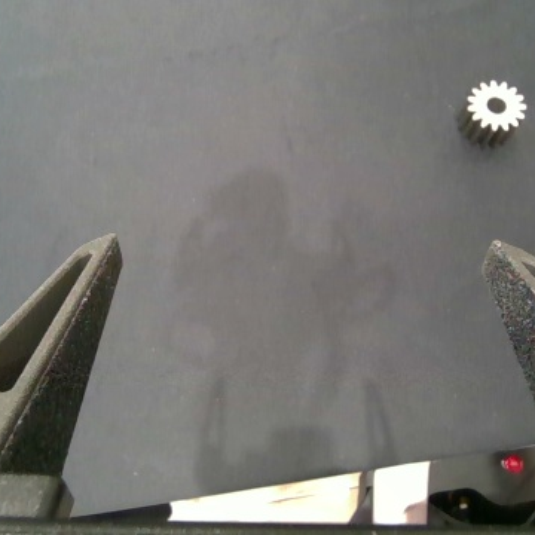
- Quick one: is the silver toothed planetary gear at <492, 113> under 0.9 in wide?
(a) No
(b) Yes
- (a) No
